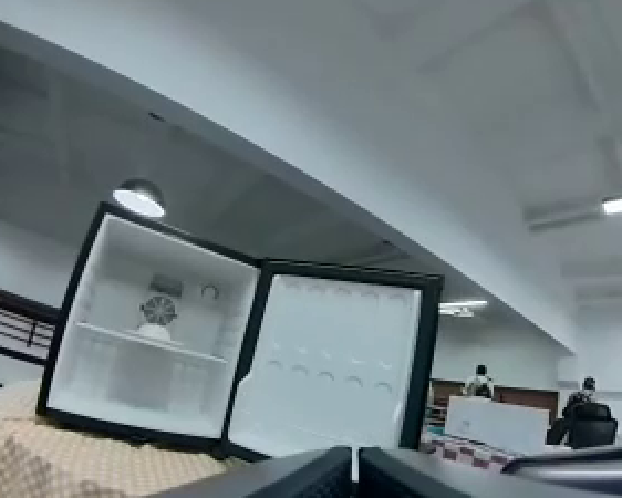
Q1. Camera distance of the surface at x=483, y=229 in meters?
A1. 3.25 m

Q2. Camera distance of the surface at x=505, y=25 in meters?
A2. 2.17 m

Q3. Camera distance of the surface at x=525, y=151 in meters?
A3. 3.14 m

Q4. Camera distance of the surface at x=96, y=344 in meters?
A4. 0.77 m

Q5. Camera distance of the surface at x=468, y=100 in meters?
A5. 2.89 m

